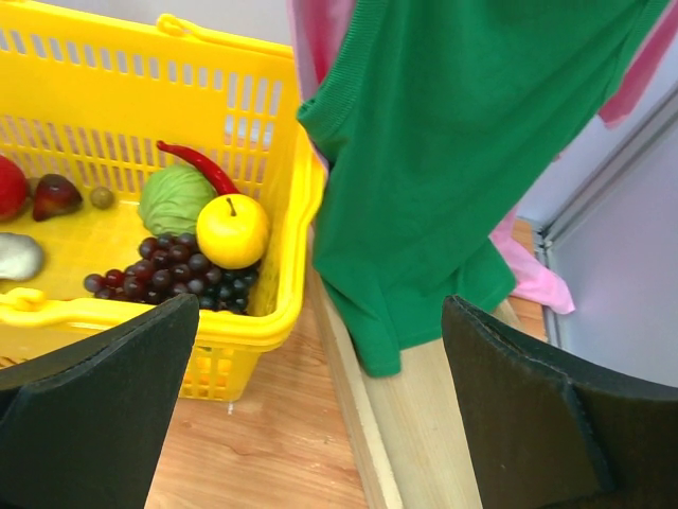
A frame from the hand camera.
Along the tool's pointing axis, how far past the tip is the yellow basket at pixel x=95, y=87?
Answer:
~33.0 cm
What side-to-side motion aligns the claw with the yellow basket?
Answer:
left by 24.8 cm
